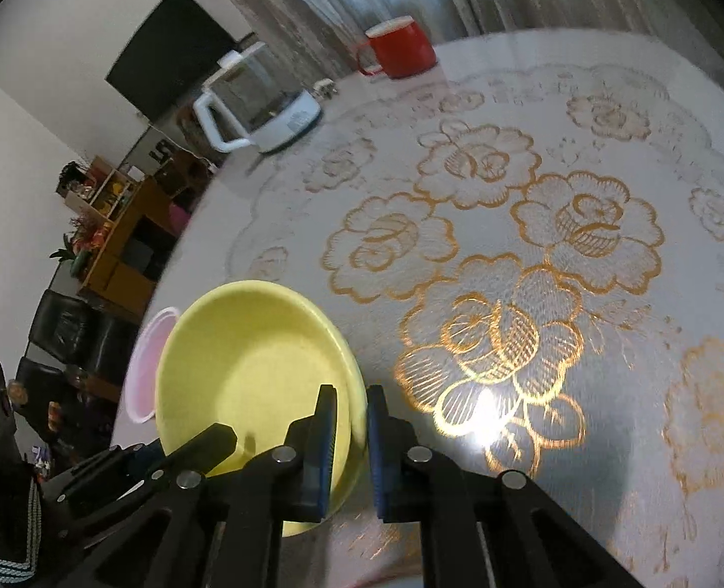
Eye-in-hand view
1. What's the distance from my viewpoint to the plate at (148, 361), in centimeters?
26.8
